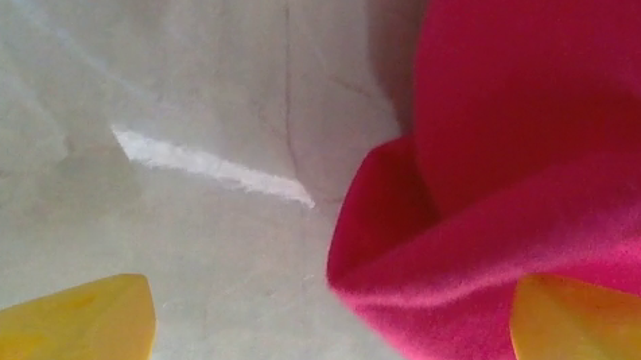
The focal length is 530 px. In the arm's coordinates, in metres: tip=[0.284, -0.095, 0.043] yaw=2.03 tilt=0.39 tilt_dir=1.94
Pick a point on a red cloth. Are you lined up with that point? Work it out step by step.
Red cloth: pixel (546, 38)
Going straight down, the gripper lands at: (321, 282)
Error right in the image ≈ 0.035 m
Error up in the image ≈ 0.044 m
Image right, in the arm's axes = (cos(yaw), sin(yaw)) = (cos(2.03), sin(2.03)) = (-0.443, 0.896)
Image up, in the arm's axes = (-sin(yaw), cos(yaw)) = (-0.896, -0.443)
Move = error right × image right + error up × image up = 0.035 × (-0.443, 0.896) + 0.044 × (-0.896, -0.443) = (-0.055, 0.012) m
Target = tip + move = (0.284, -0.095) + (-0.055, 0.012) = (0.229, -0.083) m
Distance to move = √((-0.055)² + 0.012²) = 0.056 m
Lined up (within 0.02 m)? 0.056 ≥ 0.02, so no
